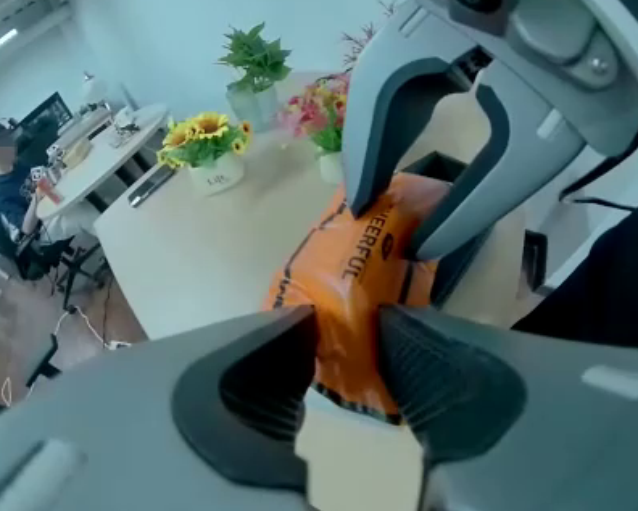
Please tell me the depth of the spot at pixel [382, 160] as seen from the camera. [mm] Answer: 119 mm
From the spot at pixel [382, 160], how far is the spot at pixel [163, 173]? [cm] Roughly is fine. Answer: 76 cm
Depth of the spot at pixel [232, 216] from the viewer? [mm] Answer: 488 mm
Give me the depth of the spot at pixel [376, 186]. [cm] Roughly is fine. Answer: 13 cm
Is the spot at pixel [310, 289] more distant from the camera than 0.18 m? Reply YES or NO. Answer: NO
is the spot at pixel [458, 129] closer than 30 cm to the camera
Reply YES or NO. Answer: NO
